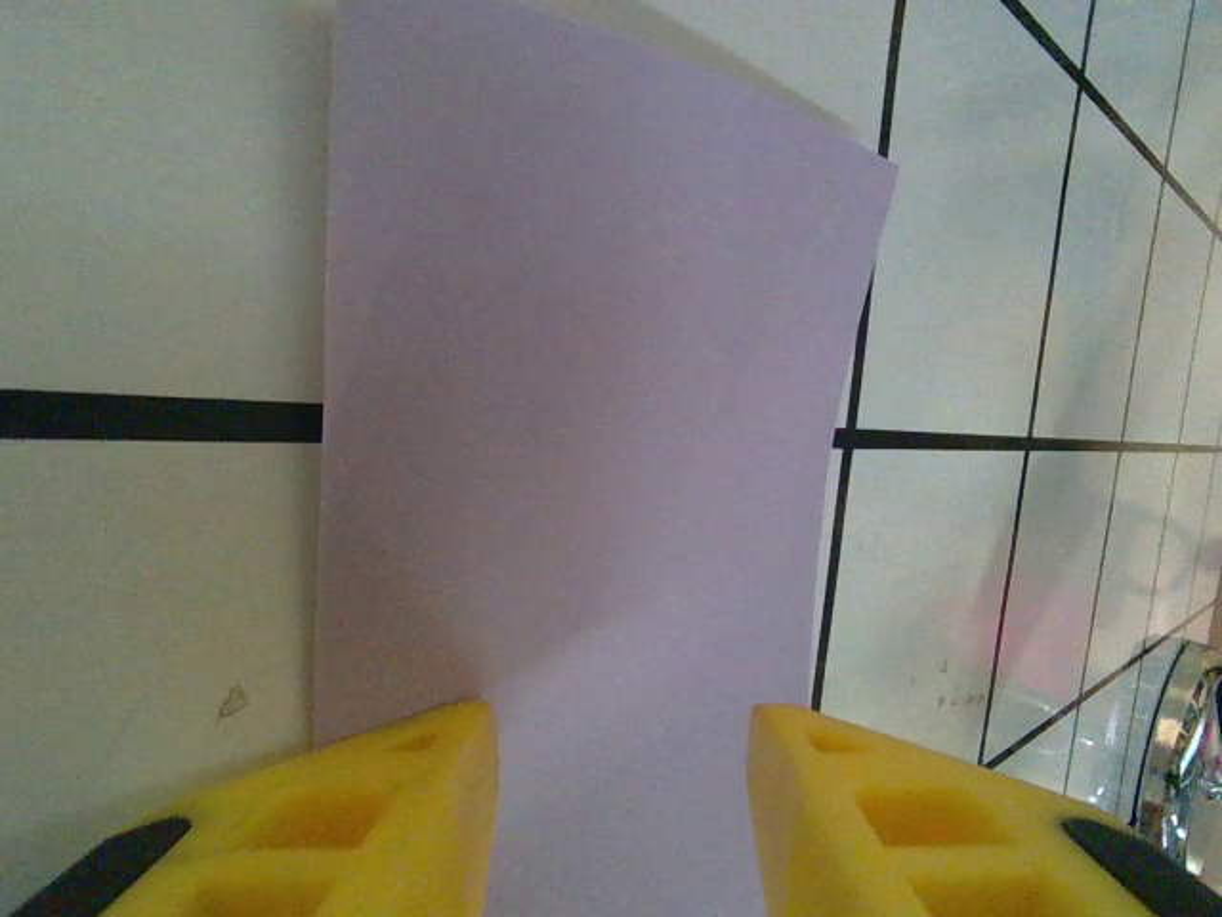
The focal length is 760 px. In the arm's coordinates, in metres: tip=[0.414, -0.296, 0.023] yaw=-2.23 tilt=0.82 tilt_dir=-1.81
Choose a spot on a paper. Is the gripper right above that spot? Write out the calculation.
Paper: at (594, 383)
Where the gripper would land: (551, 702)
Error right in the image ≈ 0.006 m
Error up in the image ≈ 0.043 m
Image right, in the arm's axes = (cos(yaw), sin(yaw)) = (cos(-2.23), sin(-2.23)) = (-0.612, -0.790)
Image up, in the arm's axes = (-sin(yaw), cos(yaw)) = (0.790, -0.612)
Move = error right × image right + error up × image up = 0.006 × (-0.612, -0.790) + 0.043 × (0.790, -0.612) = (0.030, -0.031) m
Goal = tip + move = (0.414, -0.296) + (0.030, -0.031) = (0.444, -0.327) m
Length of the move = √(0.030² + (-0.031)²) = 0.043 m
Lined up (within 0.02 m)? 0.043 ≥ 0.02, so no
